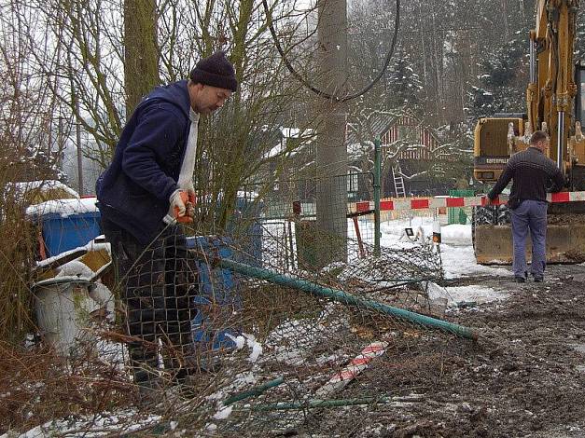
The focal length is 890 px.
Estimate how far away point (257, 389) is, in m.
4.39
